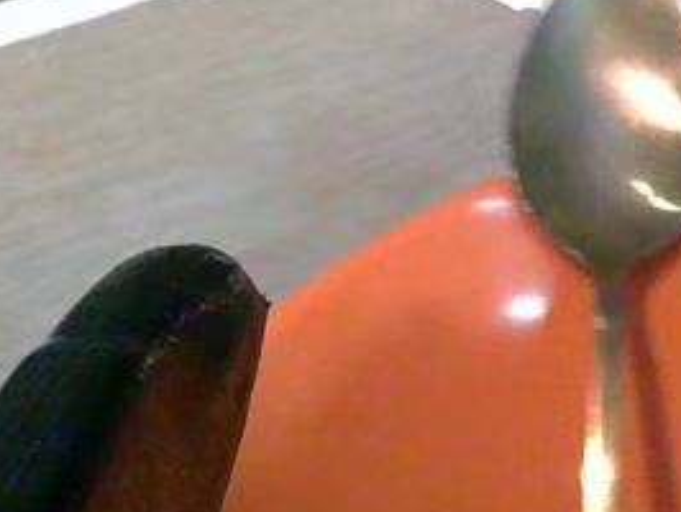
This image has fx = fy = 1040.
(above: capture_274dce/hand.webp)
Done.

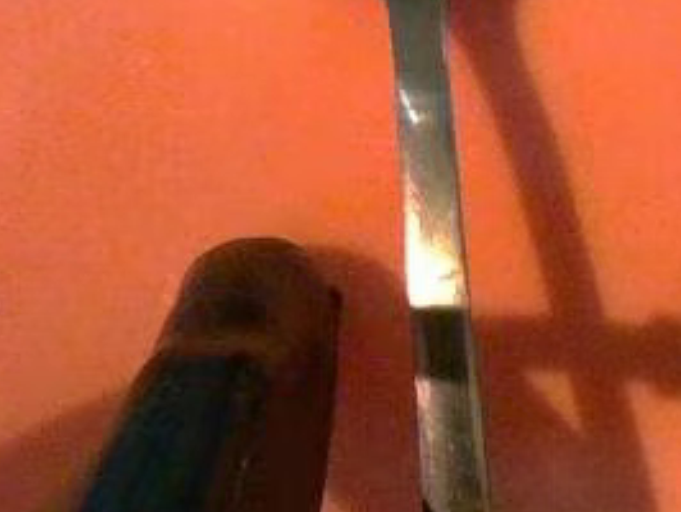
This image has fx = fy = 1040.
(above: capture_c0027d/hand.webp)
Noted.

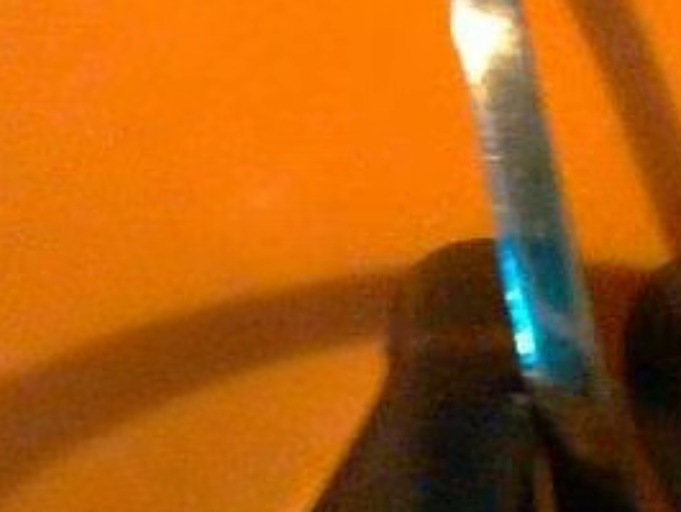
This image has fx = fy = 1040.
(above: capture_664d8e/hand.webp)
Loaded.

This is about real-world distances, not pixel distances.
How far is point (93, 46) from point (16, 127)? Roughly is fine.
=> ~0.01 m
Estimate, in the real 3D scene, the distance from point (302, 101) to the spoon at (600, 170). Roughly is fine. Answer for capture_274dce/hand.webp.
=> ~0.19 m
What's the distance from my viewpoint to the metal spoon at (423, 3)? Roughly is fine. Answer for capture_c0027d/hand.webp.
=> ~0.09 m
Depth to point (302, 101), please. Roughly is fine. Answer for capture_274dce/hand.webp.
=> ~0.37 m
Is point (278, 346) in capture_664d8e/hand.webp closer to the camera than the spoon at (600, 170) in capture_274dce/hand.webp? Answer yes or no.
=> Yes
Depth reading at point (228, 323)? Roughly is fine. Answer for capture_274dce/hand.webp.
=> ~0.10 m
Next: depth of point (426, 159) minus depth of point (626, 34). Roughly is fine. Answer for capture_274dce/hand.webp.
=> ~0.14 m
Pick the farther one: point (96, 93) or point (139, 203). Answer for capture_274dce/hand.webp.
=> Point (96, 93)
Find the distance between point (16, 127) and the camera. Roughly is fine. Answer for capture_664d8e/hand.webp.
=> ~0.10 m
